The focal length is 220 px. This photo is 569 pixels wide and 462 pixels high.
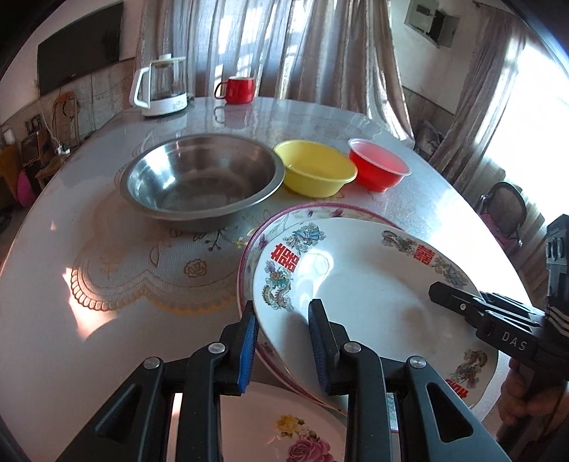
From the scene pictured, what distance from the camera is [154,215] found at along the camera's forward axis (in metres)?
0.150

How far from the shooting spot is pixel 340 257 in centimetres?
19.0

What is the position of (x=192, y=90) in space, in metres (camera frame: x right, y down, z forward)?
(-0.716, -1.247, 1.277)

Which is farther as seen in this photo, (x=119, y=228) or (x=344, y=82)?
(x=344, y=82)

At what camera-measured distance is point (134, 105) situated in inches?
14.14

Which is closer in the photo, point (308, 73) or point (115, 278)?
point (115, 278)

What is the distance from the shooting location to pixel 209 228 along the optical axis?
7.64 inches

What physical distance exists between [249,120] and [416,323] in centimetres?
51.8

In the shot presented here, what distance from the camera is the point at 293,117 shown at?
51.8 cm

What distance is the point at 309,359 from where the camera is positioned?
102 mm

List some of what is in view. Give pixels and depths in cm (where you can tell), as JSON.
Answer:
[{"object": "white plate", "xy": [356, 284], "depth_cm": 17.9}, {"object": "steel bowl", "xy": [203, 178], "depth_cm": 25.5}, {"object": "larger pink-rimmed floral plate", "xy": [285, 220], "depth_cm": 19.1}, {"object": "red bowl", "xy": [379, 165]}, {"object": "kettle", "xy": [162, 87]}, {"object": "small rose-patterned plate", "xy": [292, 434], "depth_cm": 10.4}]

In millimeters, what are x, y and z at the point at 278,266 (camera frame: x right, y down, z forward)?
(-3, 13, 153)

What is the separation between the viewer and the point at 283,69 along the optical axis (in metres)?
1.274

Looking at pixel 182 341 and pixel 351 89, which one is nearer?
pixel 182 341

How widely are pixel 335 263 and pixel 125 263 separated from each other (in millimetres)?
200

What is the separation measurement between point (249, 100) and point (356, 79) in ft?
4.288

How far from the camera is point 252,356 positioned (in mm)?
86

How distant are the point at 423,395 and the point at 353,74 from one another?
190.6 centimetres
